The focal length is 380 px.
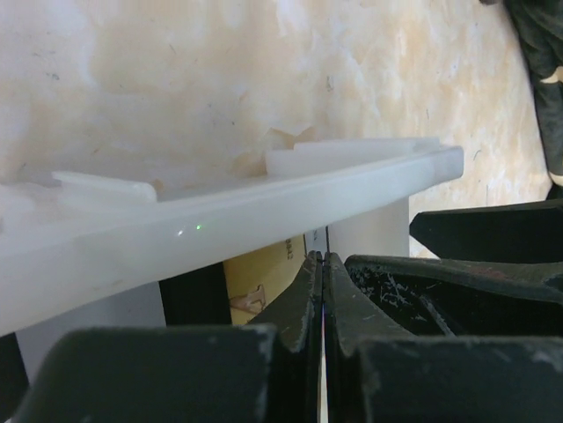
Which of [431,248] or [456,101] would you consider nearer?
[431,248]

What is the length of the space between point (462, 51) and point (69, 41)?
0.274m

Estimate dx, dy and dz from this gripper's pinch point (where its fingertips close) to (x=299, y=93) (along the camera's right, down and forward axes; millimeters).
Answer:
(-8, -73, 27)

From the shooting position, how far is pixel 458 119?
0.961ft

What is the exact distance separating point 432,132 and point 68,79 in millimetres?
228

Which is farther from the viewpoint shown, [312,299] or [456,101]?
[456,101]

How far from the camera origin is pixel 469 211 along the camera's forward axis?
0.167 metres

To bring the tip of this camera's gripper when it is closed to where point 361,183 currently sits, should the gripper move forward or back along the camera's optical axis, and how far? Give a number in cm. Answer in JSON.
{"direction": "back", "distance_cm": 4.2}

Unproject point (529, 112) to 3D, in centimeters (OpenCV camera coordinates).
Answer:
(30.0, -12.0, 42.7)

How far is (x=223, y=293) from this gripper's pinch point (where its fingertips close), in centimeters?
4.2

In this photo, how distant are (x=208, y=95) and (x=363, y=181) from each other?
0.072 m

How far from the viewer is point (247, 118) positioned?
0.158m

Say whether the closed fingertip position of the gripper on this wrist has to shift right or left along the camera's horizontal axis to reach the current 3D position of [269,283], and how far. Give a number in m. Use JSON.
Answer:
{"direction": "left", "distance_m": 0.022}

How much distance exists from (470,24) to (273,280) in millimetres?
266

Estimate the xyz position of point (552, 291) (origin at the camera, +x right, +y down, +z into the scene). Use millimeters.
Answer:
(65, 19, 84)

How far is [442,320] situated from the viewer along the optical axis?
0.374ft

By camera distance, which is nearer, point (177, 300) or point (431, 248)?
point (177, 300)

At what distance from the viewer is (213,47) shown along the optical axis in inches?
5.65

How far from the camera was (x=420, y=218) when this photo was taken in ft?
0.600

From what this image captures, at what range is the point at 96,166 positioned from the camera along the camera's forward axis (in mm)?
123

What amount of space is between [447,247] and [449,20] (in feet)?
0.605

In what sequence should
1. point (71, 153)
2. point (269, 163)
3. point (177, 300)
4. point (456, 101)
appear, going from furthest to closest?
point (456, 101) → point (269, 163) → point (177, 300) → point (71, 153)

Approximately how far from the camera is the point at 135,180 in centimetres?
13.1

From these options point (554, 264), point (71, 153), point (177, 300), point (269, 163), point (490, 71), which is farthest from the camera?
point (490, 71)

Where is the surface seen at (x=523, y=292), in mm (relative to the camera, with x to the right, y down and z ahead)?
(61, 20, 89)

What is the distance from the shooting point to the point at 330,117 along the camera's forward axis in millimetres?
191
